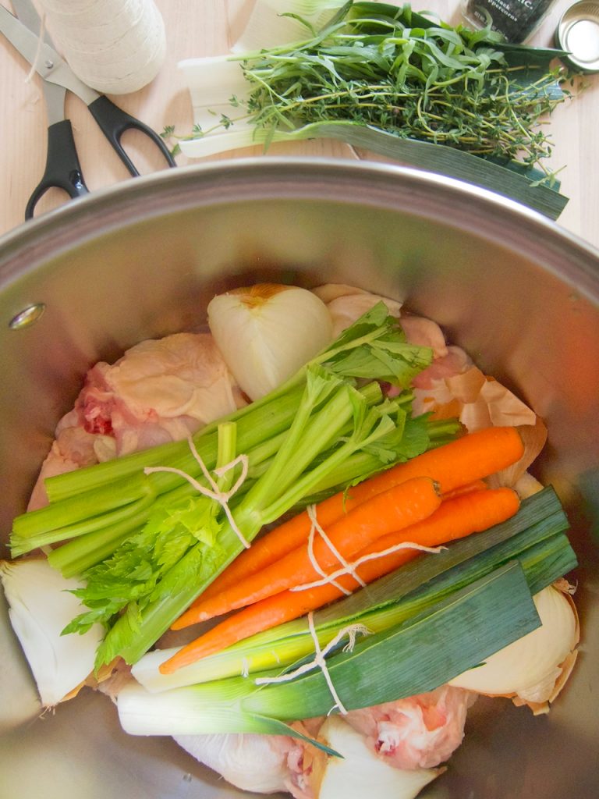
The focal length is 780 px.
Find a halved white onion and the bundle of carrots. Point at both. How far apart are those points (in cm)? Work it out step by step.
Halved white onion: pixel (268, 333), depth ~ 39.6 cm
Bundle of carrots: pixel (358, 533), depth ~ 39.2 cm
Gap across the image ~ 11.0 cm
Depth gap = 39.6 - 39.2 = 0.4 cm
Total distance = sqrt(gap across the image**2 + depth gap**2) = sqrt(11.0**2 + 0.4**2) = 11.0 cm
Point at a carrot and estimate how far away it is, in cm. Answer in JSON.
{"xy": [317, 597], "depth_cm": 40.4}
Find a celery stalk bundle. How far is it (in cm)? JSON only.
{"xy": [190, 527], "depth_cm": 36.7}
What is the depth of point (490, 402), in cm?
42.0
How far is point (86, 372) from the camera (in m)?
0.43
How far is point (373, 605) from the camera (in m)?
0.38
